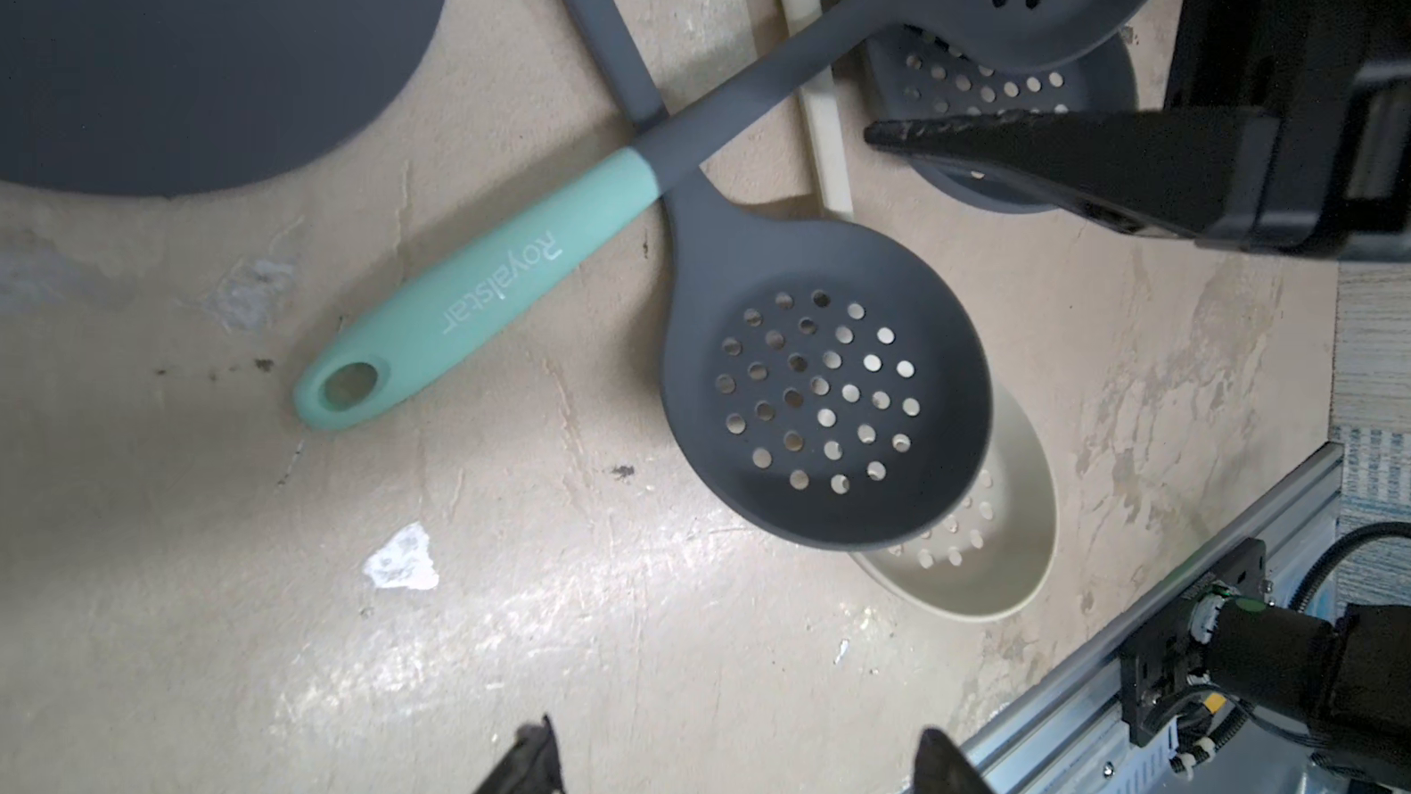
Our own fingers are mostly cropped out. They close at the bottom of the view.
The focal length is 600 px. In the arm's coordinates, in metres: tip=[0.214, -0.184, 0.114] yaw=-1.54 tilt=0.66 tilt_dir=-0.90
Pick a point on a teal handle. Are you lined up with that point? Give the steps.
Teal handle: at (440, 317)
Going straight down, the gripper lands at: (560, 568)
Gap right in the image: about -0.031 m
Gap up in the image: about 0.068 m
Image right, in the arm's axes = (cos(yaw), sin(yaw)) = (cos(-1.54), sin(-1.54)) = (0.031, -1.000)
Image up, in the arm's axes = (-sin(yaw), cos(yaw)) = (1.000, 0.031)
Move = gap right * image right + gap up * image up = -0.031 * (0.031, -1.000) + 0.068 * (1.000, 0.031) = (0.067, 0.033) m
Target = tip + move = (0.214, -0.184) + (0.067, 0.033) = (0.281, -0.151) m
Distance to move = sqrt(0.067^2 + 0.033^2) = 0.075 m
Lined up (within 0.02 m)? 0.075 >= 0.02, so no
